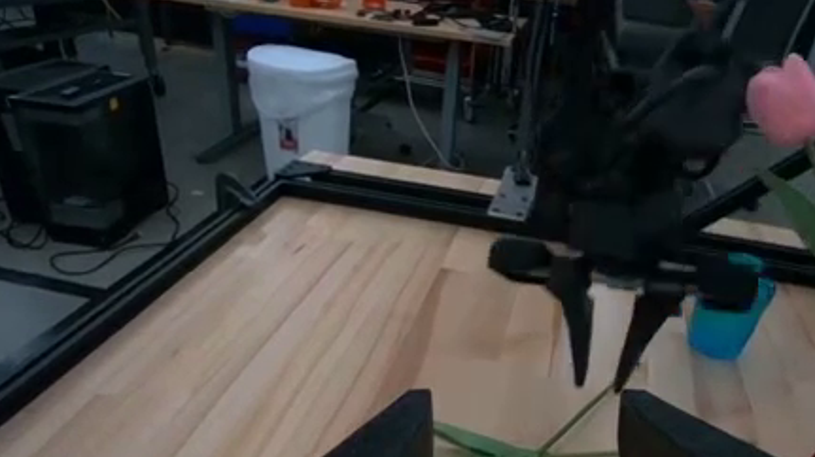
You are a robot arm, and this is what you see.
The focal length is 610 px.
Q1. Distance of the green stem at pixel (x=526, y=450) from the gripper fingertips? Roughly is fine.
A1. 372 millimetres

